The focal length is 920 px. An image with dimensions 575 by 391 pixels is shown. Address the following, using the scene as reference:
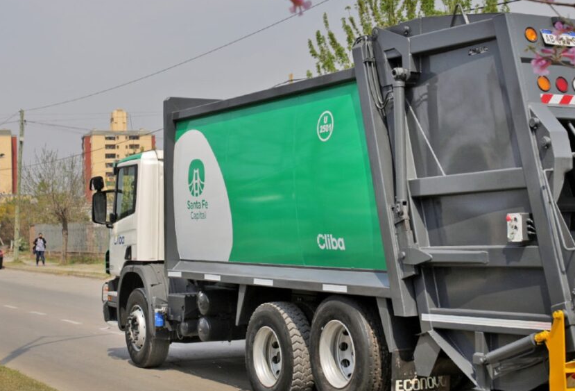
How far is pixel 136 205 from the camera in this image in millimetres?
11847

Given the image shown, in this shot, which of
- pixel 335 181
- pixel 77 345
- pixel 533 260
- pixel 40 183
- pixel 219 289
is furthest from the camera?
pixel 40 183

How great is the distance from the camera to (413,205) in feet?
24.1

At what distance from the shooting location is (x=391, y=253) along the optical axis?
7.39 metres

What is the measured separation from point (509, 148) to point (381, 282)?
5.51ft

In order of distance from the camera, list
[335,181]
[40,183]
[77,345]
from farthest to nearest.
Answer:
[40,183] → [77,345] → [335,181]

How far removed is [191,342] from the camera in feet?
36.9

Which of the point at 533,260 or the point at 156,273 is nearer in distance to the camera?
the point at 533,260

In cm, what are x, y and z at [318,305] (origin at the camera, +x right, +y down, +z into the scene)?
(29, 106, 884)

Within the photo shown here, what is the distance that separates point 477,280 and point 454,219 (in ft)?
1.64

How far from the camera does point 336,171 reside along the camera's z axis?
8187 millimetres

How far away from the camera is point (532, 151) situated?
6359mm

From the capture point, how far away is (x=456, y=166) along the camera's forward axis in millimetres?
7061

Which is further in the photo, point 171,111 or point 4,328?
point 4,328

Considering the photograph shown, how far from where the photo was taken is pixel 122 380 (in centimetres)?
1090

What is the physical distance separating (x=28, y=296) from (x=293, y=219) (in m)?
17.8

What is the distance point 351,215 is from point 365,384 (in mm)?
1441

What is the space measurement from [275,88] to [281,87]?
140mm

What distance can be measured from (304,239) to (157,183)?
3.70 metres

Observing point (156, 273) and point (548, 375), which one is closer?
point (548, 375)

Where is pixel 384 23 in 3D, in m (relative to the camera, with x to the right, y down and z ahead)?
(2.32, -4.11, 21.85)

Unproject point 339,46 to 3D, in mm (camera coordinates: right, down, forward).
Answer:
(1286, -3671, 22628)

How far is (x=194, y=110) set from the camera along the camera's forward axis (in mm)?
10621
